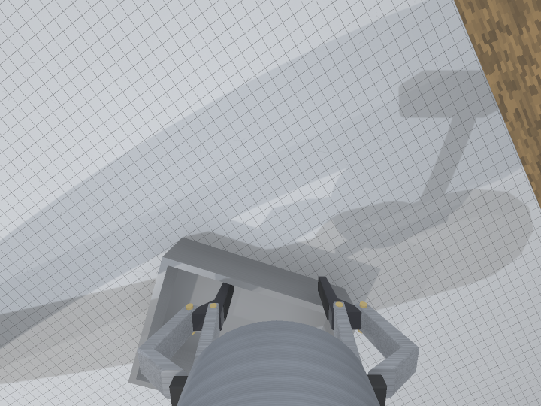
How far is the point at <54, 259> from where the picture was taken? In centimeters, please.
20.6 cm

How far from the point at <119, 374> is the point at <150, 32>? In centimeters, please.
30.8 cm

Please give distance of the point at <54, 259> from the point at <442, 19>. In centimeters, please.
36.9 cm

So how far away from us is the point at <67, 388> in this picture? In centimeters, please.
23.5 cm

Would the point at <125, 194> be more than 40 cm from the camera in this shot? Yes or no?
no

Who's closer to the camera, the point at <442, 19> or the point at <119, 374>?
the point at <442, 19>

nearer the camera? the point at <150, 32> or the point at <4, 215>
the point at <150, 32>

